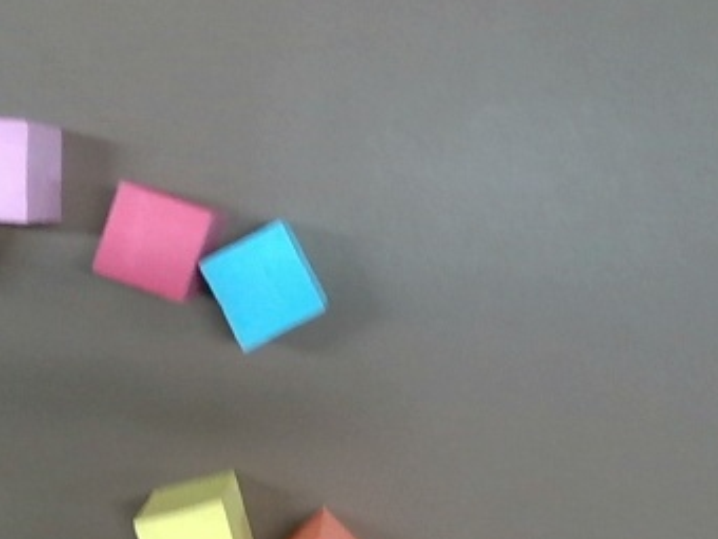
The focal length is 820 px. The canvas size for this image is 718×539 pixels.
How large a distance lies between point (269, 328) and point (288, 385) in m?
0.08

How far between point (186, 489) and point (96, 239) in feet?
0.60

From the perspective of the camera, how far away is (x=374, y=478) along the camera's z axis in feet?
1.88

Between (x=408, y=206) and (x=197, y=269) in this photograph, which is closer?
(x=197, y=269)

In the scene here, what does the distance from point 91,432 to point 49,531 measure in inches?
3.18

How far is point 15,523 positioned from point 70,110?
29.6 centimetres

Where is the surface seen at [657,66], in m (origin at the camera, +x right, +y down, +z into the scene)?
(0.199, -0.135, 0.555)

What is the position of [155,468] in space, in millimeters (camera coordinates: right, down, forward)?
(-145, 142, 573)

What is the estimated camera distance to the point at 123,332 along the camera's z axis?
0.57 m

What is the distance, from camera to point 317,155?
0.56 meters

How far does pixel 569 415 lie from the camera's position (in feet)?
1.86

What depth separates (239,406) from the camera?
1.872 ft

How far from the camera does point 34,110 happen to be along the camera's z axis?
560 millimetres

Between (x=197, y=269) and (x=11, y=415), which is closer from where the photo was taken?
(x=197, y=269)

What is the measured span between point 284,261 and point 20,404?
0.751ft

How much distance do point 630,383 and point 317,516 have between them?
0.24 meters

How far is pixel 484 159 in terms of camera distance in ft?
1.83

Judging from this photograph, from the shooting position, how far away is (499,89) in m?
0.56

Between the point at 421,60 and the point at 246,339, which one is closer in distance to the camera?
the point at 246,339

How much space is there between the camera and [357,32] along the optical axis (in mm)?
555

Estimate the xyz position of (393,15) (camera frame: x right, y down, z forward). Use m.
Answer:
(0.023, -0.169, 0.554)
